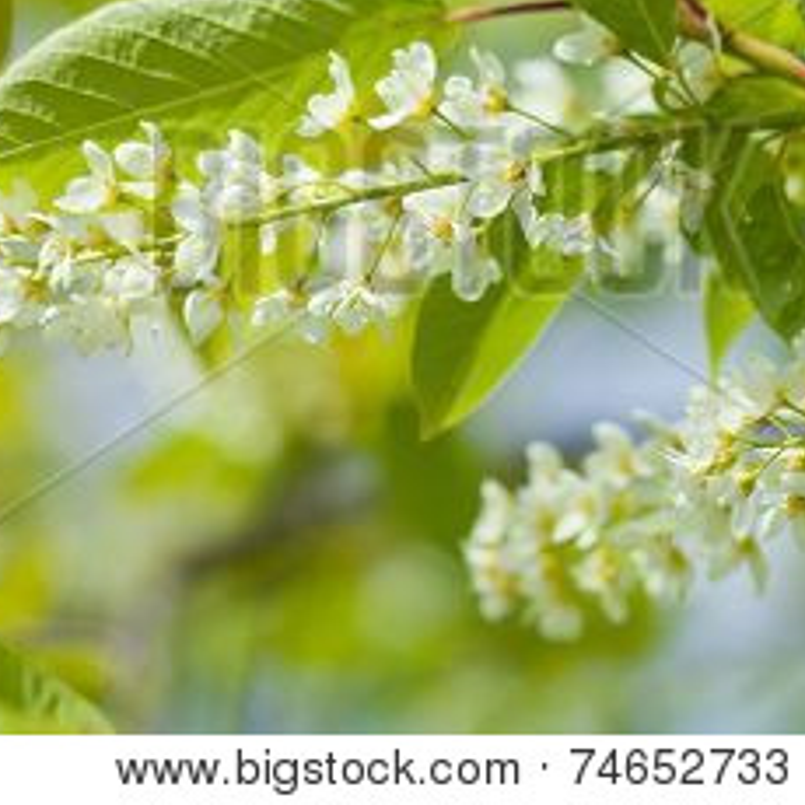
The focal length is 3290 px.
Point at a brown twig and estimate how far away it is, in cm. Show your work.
Position in the image: (505, 12)
Endpoints: (449, 19), (572, 5)
Size in pixels = sqrt((572 - 449)**2 + (19 - 5)**2) = 124 px
Actual size ~ 1.8 cm
Depth = focal length * actual size / size in pixels = 3290 * 1.8 / 124 = 47.8 cm
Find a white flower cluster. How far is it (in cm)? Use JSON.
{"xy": [281, 211], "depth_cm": 41.5}
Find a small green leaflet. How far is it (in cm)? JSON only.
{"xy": [187, 71], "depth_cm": 44.5}
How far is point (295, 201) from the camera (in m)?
0.419
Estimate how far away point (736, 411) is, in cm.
42.8
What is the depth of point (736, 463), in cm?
42.8
